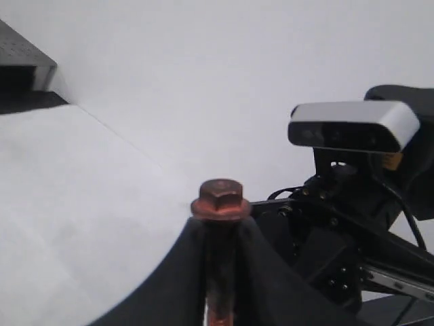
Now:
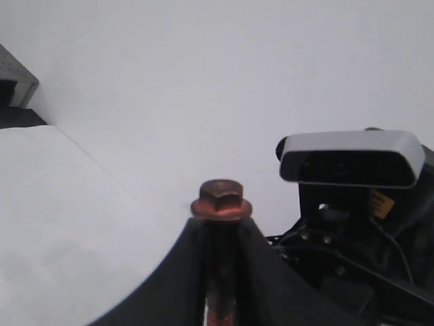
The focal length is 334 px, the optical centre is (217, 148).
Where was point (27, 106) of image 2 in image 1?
[48, 89]
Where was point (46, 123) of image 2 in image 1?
[68, 102]
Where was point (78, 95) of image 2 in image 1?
[94, 73]
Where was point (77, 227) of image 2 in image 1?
[108, 197]
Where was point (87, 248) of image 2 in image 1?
[119, 216]
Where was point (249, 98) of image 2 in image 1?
[260, 56]
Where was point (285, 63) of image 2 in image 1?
[294, 15]
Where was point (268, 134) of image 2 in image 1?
[283, 91]
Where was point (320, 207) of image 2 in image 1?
moved
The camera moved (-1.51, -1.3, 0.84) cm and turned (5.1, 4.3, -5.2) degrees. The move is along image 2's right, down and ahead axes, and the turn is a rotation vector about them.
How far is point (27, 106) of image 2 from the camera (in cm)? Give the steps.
Match in image 1: (48, 89)
Lens distortion: small
Corrected for the turn = (48, 89) rotated by (-5.1, -4.3, 5.2) degrees = (23, 101)
Parallax in y = 101 - 106 = -5 px, too small to triangulate
Estimated depth: about 82.1 cm
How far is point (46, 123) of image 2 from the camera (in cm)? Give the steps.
Match in image 1: (68, 102)
Lens distortion: small
Corrected for the turn = (68, 102) rotated by (-5.1, -4.3, 5.2) degrees = (42, 116)
Parallax in y = 116 - 123 = -7 px, too small to triangulate
Estimated depth: about 81.1 cm
